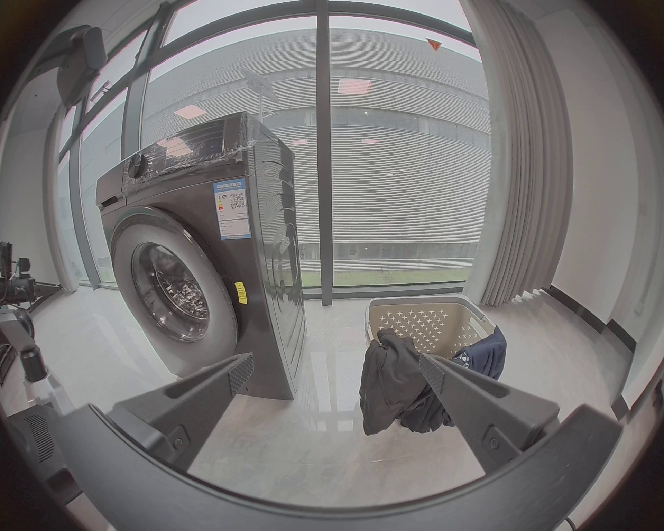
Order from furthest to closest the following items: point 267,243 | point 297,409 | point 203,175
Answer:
point 297,409 → point 267,243 → point 203,175

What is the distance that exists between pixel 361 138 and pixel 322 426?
1.347 m

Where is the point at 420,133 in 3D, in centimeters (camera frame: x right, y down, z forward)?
(52.9, -79.6, 87.0)

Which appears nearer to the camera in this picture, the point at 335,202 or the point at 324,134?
the point at 324,134

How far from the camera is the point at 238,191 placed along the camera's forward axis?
283 millimetres

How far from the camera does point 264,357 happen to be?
0.446 metres

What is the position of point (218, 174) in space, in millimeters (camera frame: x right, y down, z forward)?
(-204, -164, 269)

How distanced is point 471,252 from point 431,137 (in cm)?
88.2

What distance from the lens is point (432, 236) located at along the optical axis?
113.0 cm

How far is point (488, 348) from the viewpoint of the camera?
1.076 ft

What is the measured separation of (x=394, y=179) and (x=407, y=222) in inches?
11.27

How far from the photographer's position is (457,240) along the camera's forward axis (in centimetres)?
113.8

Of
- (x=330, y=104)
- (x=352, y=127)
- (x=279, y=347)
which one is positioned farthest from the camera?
(x=352, y=127)

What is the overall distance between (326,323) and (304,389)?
41.0cm

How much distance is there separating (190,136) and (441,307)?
829 mm

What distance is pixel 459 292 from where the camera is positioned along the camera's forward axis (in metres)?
1.203

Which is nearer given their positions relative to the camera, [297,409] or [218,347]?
[218,347]

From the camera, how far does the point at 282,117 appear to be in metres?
0.821

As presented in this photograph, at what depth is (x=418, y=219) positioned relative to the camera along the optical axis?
3.569 feet

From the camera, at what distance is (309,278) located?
1208 millimetres

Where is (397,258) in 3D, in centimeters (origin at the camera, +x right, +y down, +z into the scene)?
(44.7, -4.8, 119.5)

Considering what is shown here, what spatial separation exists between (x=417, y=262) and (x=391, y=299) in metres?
0.774
